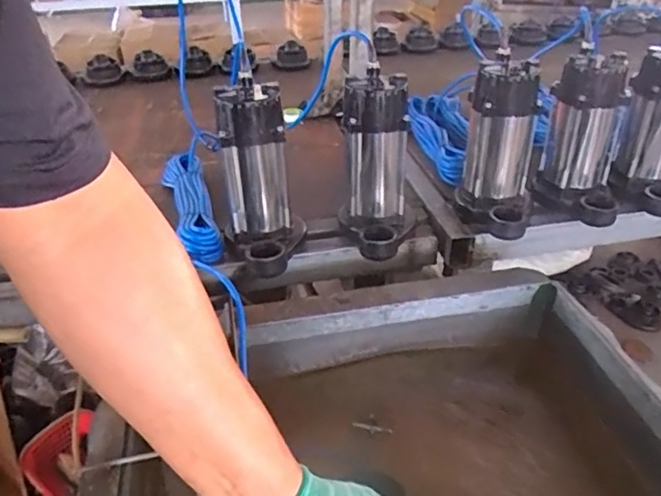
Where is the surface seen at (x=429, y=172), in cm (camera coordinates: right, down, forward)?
(18.5, -14.2, 101.9)

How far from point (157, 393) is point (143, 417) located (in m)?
0.02

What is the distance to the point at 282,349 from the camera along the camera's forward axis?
71.2 cm

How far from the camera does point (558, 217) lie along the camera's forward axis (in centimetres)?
85.3

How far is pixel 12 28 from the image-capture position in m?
0.27

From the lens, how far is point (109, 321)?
35.3 cm

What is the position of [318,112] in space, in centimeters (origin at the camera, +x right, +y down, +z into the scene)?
(-2.7, -31.6, 127.5)

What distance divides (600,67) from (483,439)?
1.772 feet

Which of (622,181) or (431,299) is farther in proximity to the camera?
(622,181)

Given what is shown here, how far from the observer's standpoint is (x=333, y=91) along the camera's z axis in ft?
4.26

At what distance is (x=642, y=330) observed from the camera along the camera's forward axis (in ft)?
5.63

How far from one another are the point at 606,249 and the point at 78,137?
1.98m

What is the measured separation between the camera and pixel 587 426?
2.253 ft

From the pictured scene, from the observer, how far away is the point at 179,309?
1.204ft

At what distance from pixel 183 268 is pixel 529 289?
1.713 feet

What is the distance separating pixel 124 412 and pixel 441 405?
48.9 cm

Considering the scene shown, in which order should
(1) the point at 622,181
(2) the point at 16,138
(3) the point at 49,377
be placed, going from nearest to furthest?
(2) the point at 16,138, (1) the point at 622,181, (3) the point at 49,377

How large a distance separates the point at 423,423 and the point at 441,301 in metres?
0.17

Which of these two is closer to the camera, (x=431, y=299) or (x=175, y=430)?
(x=175, y=430)

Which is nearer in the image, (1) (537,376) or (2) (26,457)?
(1) (537,376)

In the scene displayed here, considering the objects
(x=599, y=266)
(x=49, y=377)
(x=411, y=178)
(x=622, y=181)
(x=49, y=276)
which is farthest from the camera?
(x=599, y=266)

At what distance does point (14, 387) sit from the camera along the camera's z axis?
1497 mm

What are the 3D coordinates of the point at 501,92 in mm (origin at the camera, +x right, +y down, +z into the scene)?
(241, -220, 769)
